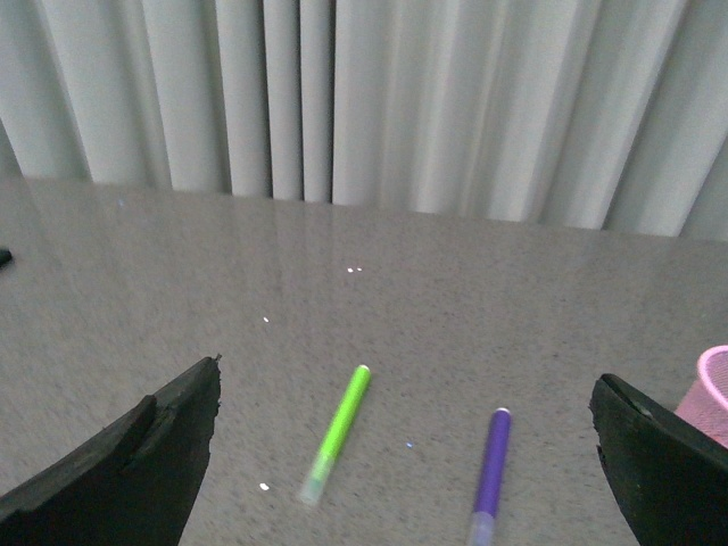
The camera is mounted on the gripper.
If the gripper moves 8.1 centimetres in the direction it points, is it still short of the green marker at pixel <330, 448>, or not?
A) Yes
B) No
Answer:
A
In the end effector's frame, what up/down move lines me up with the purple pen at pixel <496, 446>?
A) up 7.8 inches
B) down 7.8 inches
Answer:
B
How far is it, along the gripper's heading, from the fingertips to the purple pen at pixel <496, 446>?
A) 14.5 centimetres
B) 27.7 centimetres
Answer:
A
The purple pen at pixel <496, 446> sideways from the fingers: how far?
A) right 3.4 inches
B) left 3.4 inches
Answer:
A
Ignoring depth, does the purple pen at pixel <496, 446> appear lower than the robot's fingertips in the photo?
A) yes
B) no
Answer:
A
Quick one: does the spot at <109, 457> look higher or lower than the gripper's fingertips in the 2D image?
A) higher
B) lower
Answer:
B
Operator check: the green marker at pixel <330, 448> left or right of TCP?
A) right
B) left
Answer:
B
